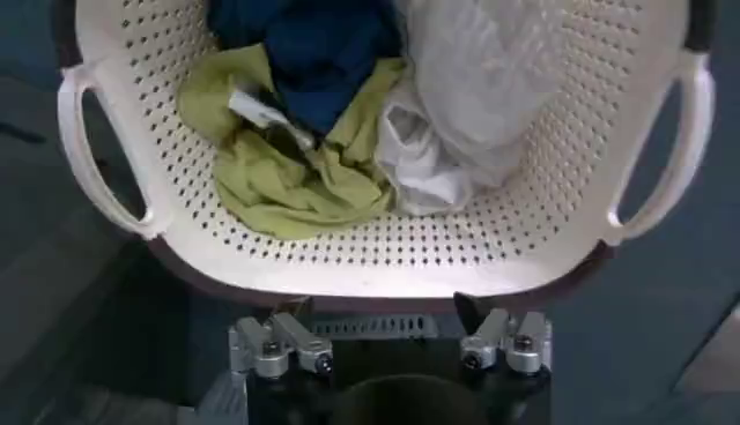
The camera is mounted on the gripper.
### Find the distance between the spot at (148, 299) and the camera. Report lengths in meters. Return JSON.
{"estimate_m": 0.467}

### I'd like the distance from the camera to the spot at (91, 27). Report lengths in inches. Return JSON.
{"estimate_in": 9.1}

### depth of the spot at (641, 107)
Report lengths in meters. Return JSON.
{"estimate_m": 0.255}

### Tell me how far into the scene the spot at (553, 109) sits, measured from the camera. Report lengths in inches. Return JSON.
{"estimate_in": 14.4}

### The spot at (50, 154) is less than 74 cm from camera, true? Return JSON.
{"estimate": true}

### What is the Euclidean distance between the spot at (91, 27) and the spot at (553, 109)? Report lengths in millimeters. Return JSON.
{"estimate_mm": 372}

